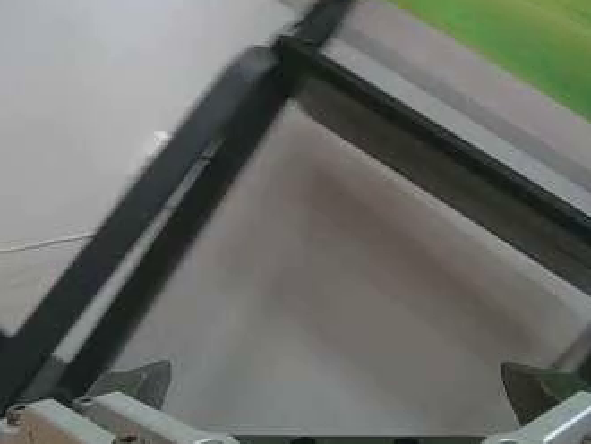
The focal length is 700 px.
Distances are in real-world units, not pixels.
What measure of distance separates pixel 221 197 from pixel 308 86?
19.7 cm

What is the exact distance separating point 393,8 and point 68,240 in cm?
57.0

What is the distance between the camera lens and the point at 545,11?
955mm

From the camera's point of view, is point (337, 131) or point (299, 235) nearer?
point (337, 131)

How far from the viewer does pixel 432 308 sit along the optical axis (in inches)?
37.19

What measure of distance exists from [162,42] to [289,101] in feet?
0.692

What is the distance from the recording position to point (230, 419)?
0.964 m

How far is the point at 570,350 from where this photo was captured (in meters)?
0.863

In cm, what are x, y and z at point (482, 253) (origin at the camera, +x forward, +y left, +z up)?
(94.2, -25.3, -4.3)

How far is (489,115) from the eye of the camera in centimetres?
95.4

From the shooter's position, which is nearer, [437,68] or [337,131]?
[337,131]

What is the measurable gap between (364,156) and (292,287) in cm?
20.7

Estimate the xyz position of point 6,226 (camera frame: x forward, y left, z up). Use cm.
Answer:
(102.6, 42.5, -0.7)

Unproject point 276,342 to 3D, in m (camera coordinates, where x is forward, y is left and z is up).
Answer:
(0.966, 0.026, -0.167)

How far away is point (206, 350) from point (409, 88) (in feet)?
1.511

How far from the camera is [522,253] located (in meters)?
0.936

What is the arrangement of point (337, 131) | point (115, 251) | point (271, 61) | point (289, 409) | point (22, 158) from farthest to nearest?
point (22, 158)
point (289, 409)
point (337, 131)
point (271, 61)
point (115, 251)

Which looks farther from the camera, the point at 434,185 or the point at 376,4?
the point at 376,4

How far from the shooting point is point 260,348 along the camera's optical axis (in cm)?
96.8

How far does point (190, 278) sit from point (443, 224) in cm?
35.8

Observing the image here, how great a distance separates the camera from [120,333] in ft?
2.857

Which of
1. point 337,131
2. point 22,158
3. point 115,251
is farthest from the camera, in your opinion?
point 22,158

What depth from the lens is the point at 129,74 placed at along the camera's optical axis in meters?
1.023
